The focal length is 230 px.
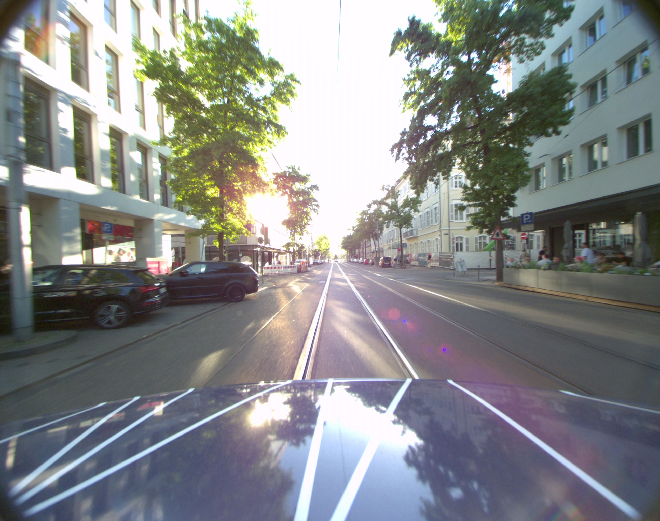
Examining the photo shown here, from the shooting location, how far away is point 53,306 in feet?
17.7

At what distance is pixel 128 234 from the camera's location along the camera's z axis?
1093cm

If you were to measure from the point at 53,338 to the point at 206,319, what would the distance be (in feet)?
10.5

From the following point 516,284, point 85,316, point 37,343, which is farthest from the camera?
point 516,284

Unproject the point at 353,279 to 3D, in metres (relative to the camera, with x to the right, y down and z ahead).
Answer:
(1.76, 1.32, 18.10)

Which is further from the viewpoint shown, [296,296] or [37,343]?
[296,296]

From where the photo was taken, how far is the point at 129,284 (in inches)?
241

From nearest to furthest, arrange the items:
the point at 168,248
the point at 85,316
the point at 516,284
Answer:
1. the point at 85,316
2. the point at 516,284
3. the point at 168,248

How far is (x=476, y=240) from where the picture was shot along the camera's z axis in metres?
28.4

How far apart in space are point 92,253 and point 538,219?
24419 millimetres

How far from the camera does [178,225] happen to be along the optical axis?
13.7 metres

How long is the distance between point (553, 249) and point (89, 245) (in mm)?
26616

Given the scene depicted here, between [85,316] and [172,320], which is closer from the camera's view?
[85,316]

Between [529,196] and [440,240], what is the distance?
1369 centimetres

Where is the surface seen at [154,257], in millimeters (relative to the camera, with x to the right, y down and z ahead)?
(-8992, -271, 11760)

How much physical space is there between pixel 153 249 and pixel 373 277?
14.9 metres

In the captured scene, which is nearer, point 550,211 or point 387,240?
point 550,211

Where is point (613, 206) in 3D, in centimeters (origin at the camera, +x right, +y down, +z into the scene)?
(1183, -239, 972)

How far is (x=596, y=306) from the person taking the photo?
7.22m

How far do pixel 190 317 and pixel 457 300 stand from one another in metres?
9.54

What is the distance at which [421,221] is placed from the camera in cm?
3622

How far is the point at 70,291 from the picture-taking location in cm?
565

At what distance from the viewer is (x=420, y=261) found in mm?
34910
